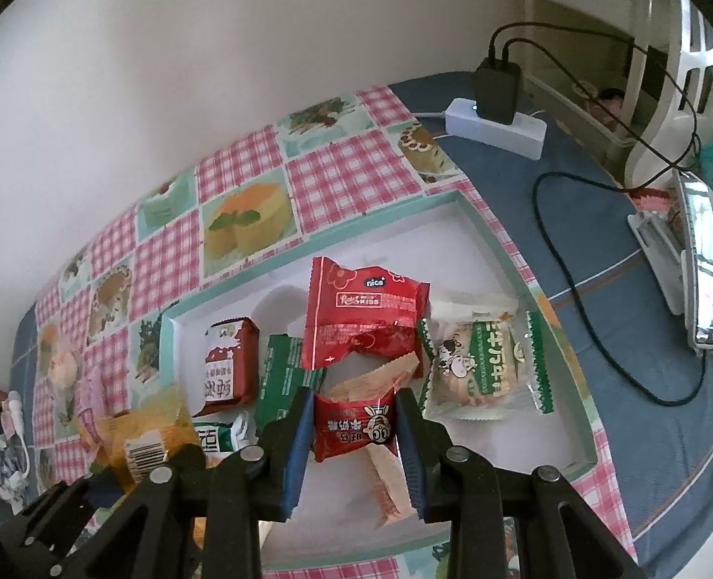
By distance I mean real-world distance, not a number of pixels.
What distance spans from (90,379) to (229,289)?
220 millimetres

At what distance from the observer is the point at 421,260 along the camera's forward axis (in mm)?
243

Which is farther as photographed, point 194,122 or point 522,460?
point 194,122

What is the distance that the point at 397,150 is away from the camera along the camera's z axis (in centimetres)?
31.7

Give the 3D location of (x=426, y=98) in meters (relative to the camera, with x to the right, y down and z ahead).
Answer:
(0.096, -0.266, 0.360)

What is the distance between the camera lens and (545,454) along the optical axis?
0.508 ft

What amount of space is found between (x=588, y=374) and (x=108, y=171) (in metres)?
0.65

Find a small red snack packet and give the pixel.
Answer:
(355,427)

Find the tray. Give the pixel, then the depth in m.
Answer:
(395, 232), 0.258 m

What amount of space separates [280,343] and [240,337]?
0.117ft

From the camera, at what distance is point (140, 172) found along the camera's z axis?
38.2 centimetres

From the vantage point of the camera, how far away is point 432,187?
280 mm

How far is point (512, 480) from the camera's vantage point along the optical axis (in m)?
0.06

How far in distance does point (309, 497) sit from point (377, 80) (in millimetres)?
513

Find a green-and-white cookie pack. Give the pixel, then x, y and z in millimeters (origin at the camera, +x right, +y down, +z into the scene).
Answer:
(480, 362), at (69, 40, 158)

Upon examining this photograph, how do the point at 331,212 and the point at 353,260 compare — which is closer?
the point at 353,260

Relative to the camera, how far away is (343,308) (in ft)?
0.61

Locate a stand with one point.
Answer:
(659, 259)

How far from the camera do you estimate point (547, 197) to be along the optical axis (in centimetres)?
24.9

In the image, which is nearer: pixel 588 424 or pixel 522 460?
pixel 588 424

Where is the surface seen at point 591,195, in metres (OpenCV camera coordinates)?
(0.241, -0.103, 0.240)
